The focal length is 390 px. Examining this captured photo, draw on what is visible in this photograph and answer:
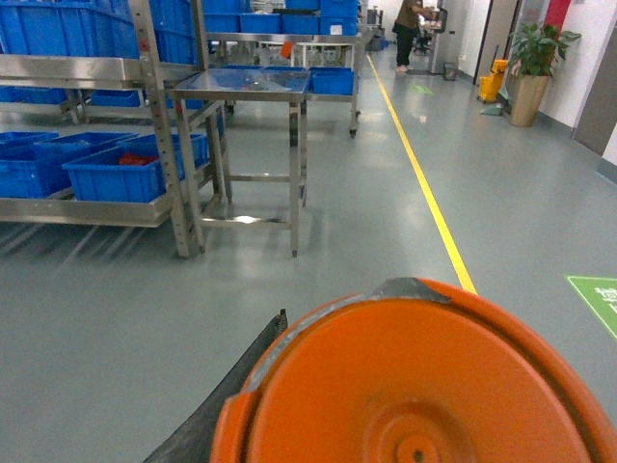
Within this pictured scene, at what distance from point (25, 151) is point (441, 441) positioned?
2.408 m

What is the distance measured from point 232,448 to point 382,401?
0.109 feet

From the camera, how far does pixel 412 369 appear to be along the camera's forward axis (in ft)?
0.286

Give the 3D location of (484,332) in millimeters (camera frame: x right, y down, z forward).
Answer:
(36, 20, 82)

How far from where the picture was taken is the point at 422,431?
82 millimetres

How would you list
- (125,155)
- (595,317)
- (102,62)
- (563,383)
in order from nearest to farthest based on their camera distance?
1. (563,383)
2. (102,62)
3. (595,317)
4. (125,155)

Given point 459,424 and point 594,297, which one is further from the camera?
point 594,297

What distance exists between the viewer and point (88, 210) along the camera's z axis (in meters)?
1.607

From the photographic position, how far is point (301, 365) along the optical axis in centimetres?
8.9

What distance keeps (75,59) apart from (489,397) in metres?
1.607

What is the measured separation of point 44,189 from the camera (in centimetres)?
165.4

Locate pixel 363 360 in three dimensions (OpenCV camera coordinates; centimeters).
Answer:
(1.1, 2.8, 8.9)

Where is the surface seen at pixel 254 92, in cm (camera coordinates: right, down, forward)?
(-23.5, -58.4, 151.6)

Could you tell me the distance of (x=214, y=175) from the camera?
2317 mm

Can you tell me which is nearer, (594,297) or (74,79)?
(74,79)

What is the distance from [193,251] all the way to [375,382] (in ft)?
6.501

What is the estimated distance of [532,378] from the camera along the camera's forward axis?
0.077 meters

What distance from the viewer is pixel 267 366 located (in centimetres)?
9.0

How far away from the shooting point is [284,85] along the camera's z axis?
1.657 metres

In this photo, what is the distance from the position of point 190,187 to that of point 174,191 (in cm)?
9.7

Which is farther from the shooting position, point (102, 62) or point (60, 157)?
point (60, 157)

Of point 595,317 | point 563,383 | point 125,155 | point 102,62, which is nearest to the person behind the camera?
point 563,383
